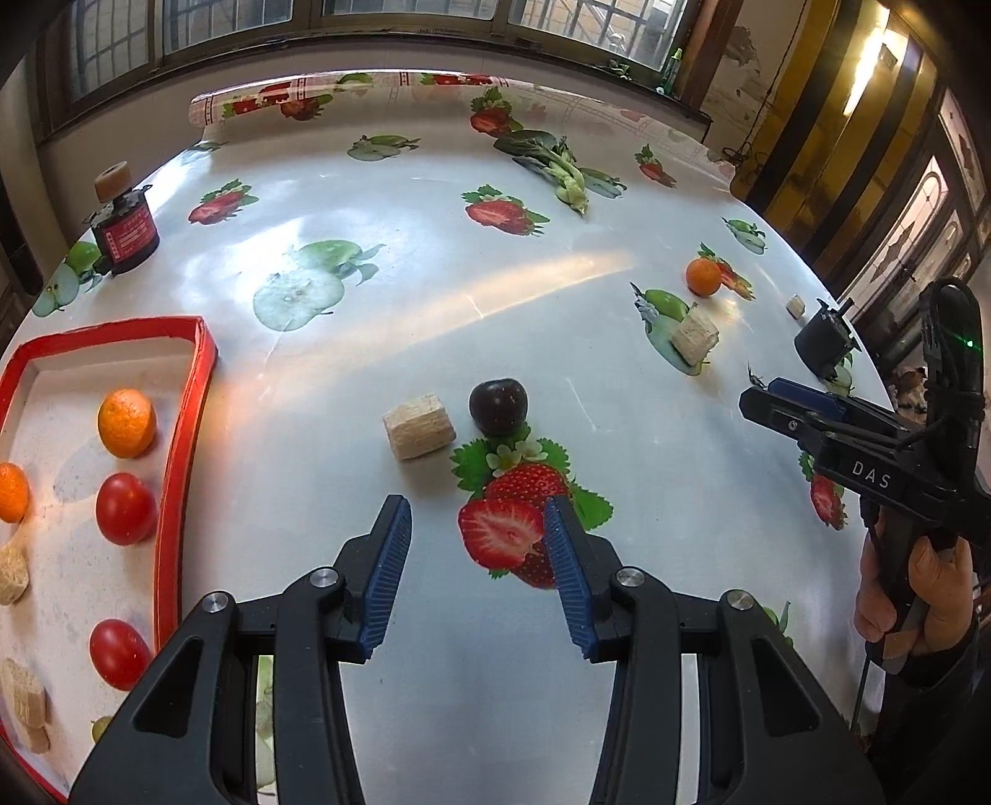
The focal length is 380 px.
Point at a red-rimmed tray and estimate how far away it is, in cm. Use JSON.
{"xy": [186, 434], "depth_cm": 13.6}
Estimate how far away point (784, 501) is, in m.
0.197
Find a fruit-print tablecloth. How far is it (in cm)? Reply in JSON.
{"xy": [434, 298], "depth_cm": 23.0}
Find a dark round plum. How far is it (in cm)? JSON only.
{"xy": [497, 406], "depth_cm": 17.2}
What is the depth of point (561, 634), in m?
0.140
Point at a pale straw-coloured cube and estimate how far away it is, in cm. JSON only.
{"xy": [419, 428], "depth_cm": 15.9}
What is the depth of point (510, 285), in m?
0.250
